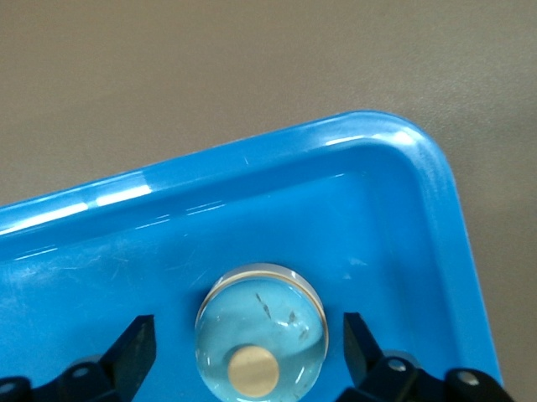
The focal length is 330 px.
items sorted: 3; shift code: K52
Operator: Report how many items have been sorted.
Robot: 3 items
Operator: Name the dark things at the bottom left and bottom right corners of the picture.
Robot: black gripper fingers
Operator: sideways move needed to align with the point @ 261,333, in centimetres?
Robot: 0.7 to the right
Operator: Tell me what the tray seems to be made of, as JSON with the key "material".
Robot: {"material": "plastic"}
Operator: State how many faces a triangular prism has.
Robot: A triangular prism has five faces.
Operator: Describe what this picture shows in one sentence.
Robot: A shiny blue tray rests on a plain brownish surface, with a round see-through object with a tan disc on it between two black gripper fingers.
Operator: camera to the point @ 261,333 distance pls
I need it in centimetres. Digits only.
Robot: 13.1
